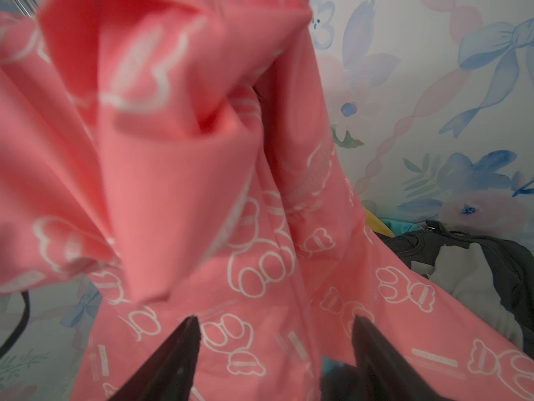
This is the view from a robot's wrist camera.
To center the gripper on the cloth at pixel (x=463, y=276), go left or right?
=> right
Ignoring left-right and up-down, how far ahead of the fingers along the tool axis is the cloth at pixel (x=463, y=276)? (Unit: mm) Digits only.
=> 178
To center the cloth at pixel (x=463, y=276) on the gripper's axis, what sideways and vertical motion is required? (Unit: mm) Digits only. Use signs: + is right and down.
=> [273, 150]
